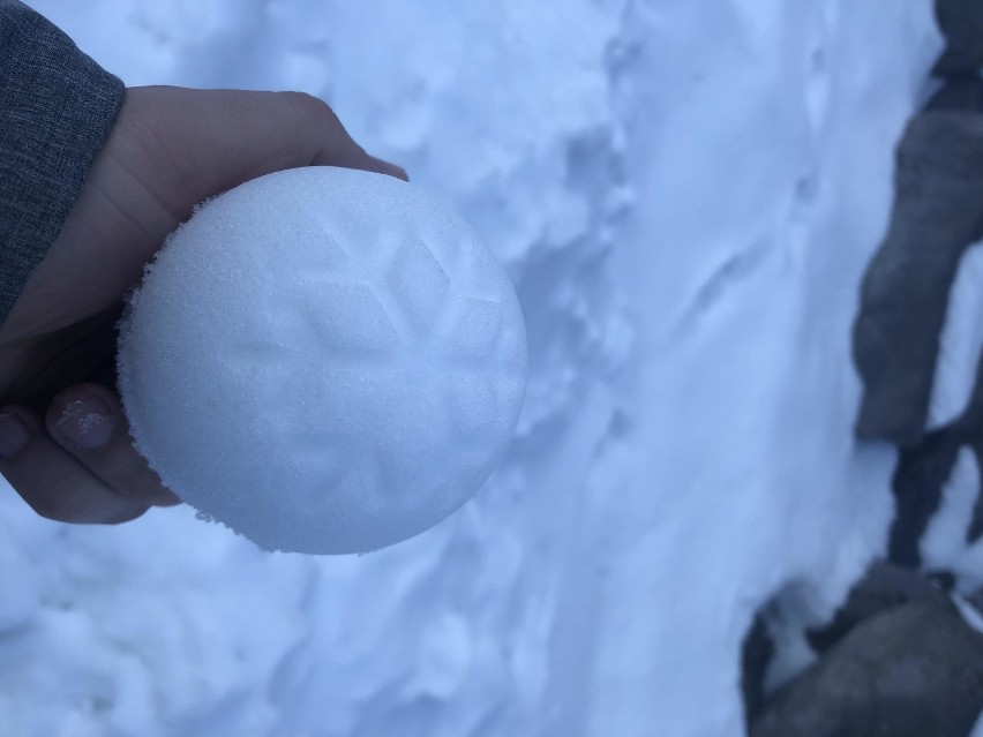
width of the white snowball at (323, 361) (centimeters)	7.3
